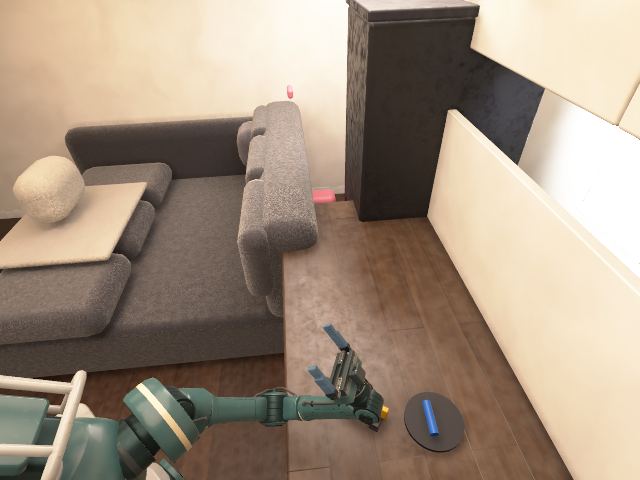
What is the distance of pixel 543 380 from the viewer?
1.097 meters

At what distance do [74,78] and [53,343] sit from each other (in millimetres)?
2146

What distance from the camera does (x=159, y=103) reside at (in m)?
3.134

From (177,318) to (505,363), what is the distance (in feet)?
5.639

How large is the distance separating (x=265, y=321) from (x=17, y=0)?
2902 mm

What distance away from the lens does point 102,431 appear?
708 millimetres

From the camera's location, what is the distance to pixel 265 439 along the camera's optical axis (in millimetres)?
1980

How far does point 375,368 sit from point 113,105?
3.126 metres

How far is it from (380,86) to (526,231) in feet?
2.691

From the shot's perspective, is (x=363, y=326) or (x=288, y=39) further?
(x=288, y=39)

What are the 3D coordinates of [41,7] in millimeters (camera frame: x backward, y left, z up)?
(-2637, 2023, 1689)

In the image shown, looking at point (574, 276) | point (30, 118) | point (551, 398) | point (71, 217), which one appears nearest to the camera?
point (574, 276)

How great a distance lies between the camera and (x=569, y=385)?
989 millimetres

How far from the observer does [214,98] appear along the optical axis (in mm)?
3152

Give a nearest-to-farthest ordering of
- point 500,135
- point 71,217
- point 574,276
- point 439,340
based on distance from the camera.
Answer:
1. point 574,276
2. point 439,340
3. point 500,135
4. point 71,217

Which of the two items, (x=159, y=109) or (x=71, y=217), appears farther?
(x=159, y=109)

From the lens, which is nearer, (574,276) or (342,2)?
(574,276)

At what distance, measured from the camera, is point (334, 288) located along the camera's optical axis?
1.582 meters

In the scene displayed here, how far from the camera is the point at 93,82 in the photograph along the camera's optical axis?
9.780 ft

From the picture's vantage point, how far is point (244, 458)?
1910 mm

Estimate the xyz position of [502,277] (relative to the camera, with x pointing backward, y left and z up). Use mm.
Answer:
(-1276, -641, -132)

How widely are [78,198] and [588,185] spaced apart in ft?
9.998

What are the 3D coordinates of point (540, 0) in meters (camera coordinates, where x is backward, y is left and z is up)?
(-1.035, -0.628, 0.683)
